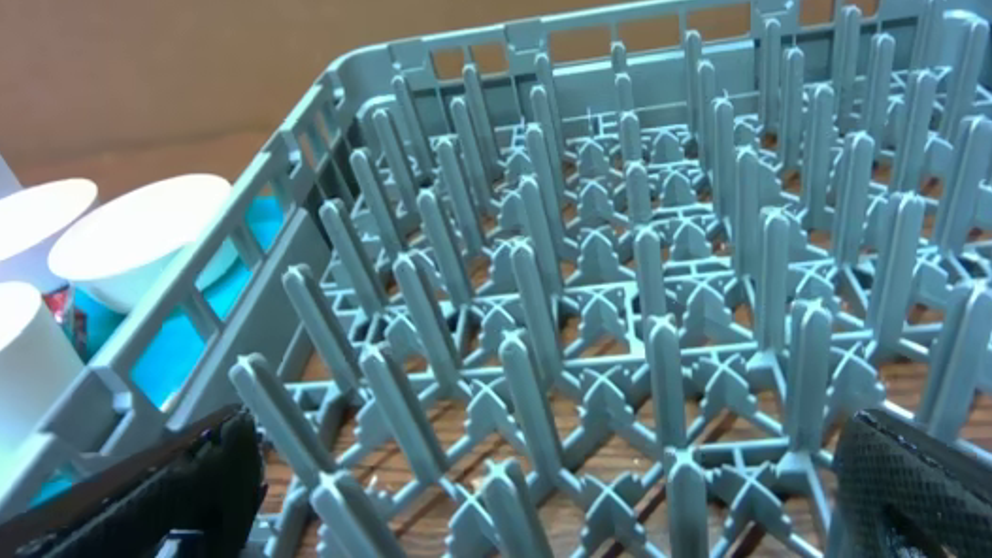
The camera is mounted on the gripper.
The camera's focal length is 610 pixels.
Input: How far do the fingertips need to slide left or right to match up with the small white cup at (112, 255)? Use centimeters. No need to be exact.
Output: left 29 cm
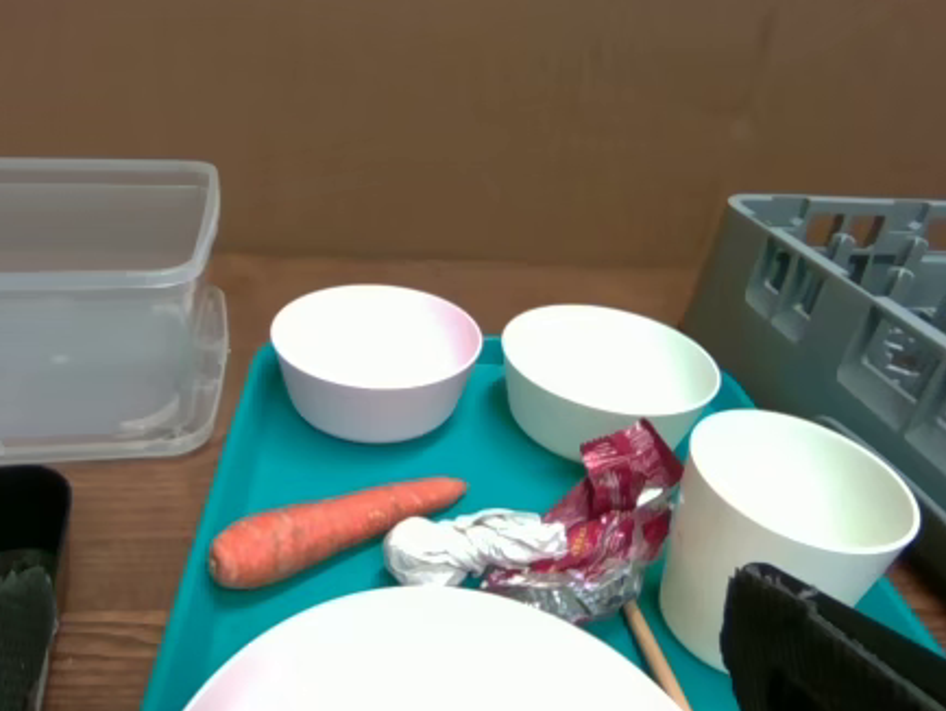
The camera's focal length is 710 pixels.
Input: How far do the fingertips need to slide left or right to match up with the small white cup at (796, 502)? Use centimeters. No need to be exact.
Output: right 16 cm
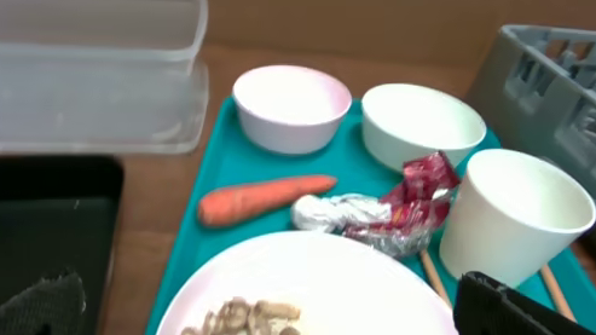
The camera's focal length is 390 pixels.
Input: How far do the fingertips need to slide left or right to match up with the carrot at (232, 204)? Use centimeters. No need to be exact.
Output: left 3 cm
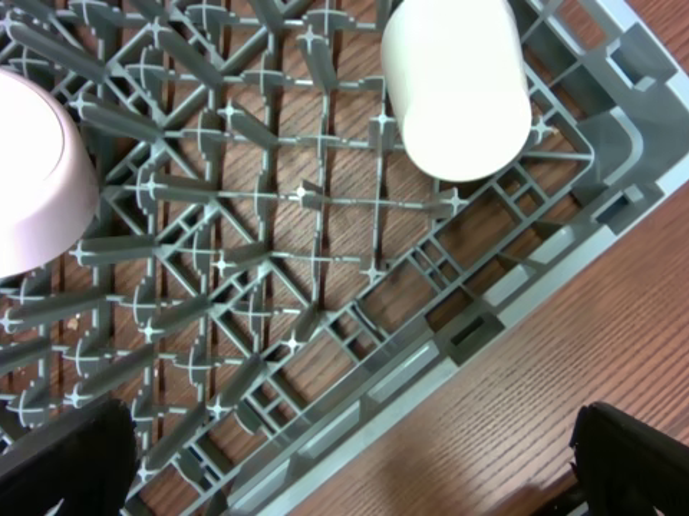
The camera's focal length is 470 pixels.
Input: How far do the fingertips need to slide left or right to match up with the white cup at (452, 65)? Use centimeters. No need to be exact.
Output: right 4 cm
